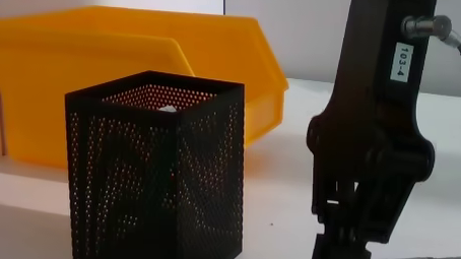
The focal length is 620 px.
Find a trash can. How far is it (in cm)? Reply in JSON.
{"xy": [156, 138], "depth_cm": 31.3}
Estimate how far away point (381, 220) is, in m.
0.327
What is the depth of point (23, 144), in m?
0.529
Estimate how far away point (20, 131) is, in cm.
52.6
